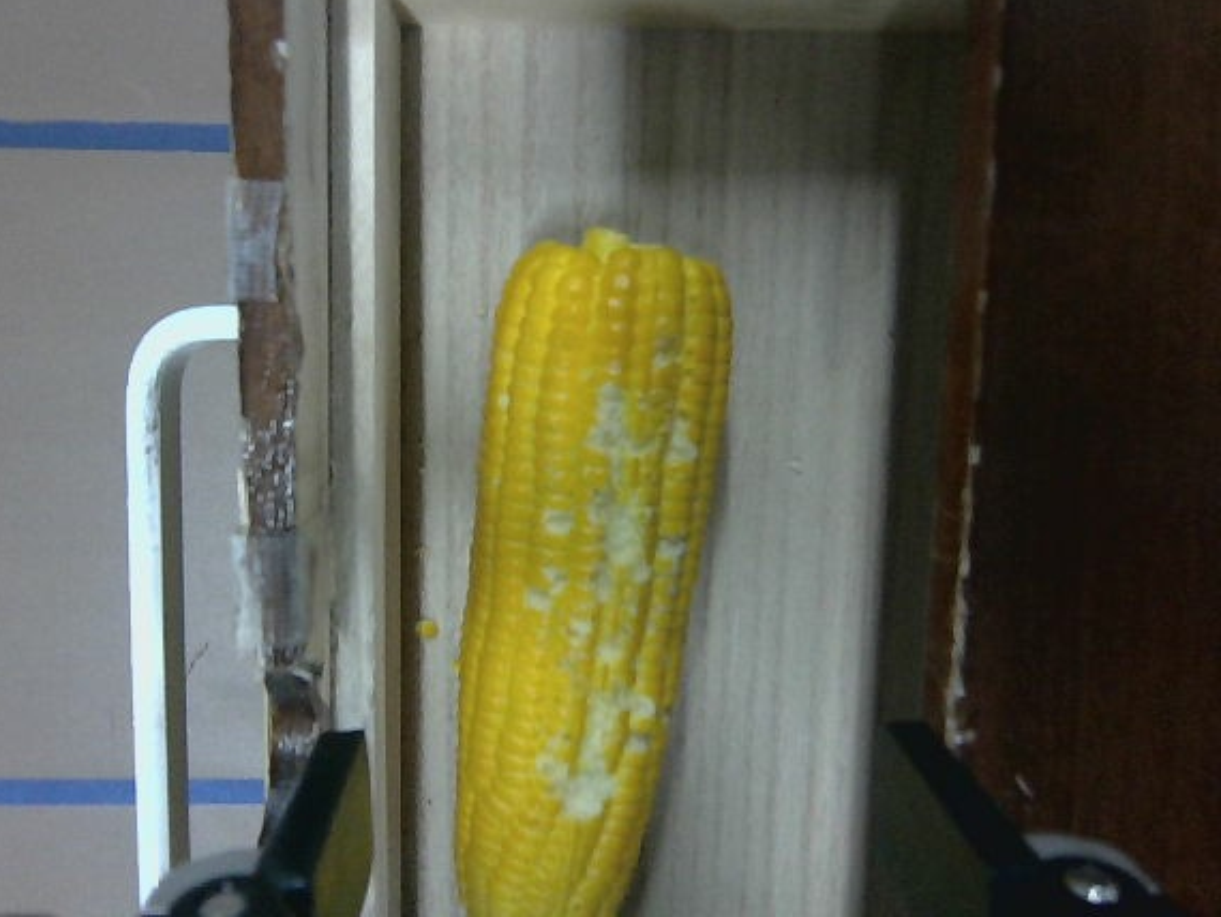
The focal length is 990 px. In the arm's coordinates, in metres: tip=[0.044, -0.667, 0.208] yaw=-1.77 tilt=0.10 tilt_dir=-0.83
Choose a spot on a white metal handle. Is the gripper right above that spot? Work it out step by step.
White metal handle: at (166, 348)
Where the gripper would land: (591, 683)
Gap right in the image: about -0.087 m
Gap up in the image: about 0.070 m
Image right, in the arm's axes = (cos(yaw), sin(yaw)) = (cos(-1.77), sin(-1.77)) = (-0.198, -0.980)
Image up, in the arm's axes = (-sin(yaw), cos(yaw)) = (0.980, -0.198)
Move = gap right * image right + gap up * image up = -0.087 * (-0.198, -0.980) + 0.070 * (0.980, -0.198) = (0.086, 0.071) m
New position = tip + move = (0.044, -0.667) + (0.086, 0.071) = (0.130, -0.596) m
Distance to move = sqrt(0.086^2 + 0.071^2) = 0.112 m
Lined up (within 0.02 m)? 0.112 >= 0.02, so no
